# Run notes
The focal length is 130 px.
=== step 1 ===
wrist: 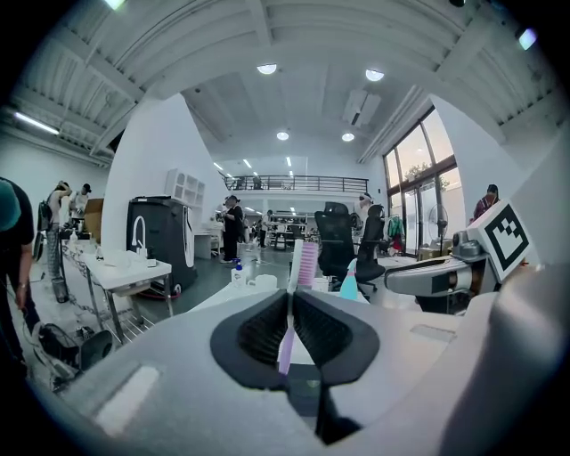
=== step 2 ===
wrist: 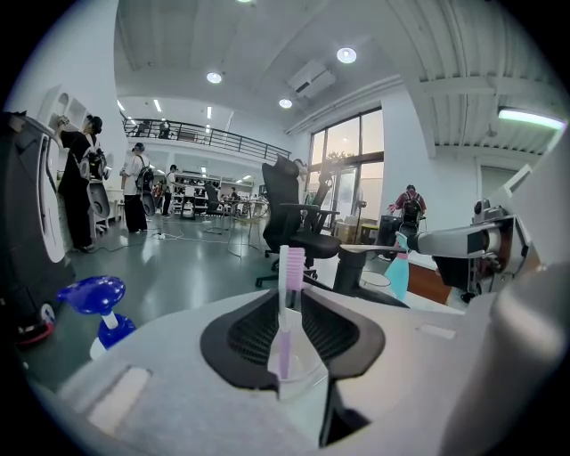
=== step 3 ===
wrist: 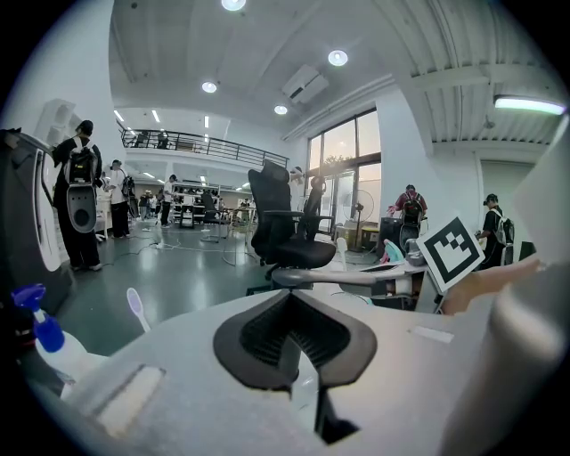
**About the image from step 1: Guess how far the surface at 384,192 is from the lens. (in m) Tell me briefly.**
Somewhere near 4.89 m.

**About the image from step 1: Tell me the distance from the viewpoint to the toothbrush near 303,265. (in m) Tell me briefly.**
I'd estimate 0.10 m.

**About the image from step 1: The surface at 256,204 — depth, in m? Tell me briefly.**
Depth: 6.51 m.

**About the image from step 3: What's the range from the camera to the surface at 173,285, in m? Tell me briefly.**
I'd estimate 0.96 m.

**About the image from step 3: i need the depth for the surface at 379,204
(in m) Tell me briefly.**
Close to 3.24 m.

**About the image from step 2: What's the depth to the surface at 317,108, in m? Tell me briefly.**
4.25 m or so.

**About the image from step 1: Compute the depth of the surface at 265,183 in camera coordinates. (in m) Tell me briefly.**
Looks like 6.63 m.

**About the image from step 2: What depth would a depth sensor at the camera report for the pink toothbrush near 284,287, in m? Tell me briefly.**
I'd estimate 0.10 m.

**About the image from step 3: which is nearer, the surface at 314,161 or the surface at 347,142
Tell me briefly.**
the surface at 347,142

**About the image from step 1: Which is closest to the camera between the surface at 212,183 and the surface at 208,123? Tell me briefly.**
The surface at 212,183 is nearer the lens.

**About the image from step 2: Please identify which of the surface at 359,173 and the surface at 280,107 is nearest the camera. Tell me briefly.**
That's the surface at 359,173.

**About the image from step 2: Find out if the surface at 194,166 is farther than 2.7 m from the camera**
Yes.

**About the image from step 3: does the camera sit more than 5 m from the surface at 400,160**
No.

